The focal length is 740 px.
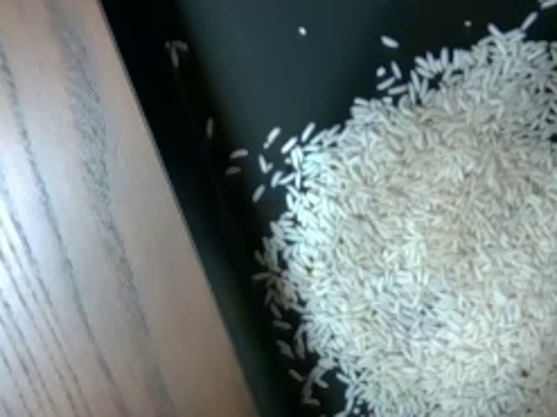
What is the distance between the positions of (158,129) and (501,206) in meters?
0.118

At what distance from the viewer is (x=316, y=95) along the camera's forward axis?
24.4 centimetres

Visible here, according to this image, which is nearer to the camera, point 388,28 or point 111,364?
point 388,28

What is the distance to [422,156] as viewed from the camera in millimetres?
249

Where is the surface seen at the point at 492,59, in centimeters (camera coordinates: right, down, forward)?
(6.9, -4.8, 24.4)

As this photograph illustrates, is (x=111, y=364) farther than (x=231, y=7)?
Yes

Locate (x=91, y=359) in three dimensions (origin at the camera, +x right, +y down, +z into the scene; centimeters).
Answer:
(-6.9, 5.6, 26.3)

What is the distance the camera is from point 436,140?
0.814ft

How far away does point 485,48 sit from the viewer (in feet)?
0.798

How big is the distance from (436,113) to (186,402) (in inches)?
5.35

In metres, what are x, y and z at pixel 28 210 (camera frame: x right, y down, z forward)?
(-0.088, 0.001, 0.251)

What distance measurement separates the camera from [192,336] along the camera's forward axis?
10.35 inches

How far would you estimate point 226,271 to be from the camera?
0.827ft

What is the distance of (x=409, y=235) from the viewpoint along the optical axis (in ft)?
0.833

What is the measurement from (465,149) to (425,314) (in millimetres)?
59

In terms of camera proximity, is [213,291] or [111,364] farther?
[111,364]

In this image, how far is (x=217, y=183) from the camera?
0.814ft

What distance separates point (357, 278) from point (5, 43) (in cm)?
14.3

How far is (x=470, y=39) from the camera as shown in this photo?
243mm

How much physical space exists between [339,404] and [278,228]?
70 mm

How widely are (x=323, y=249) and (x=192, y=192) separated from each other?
4.9 centimetres
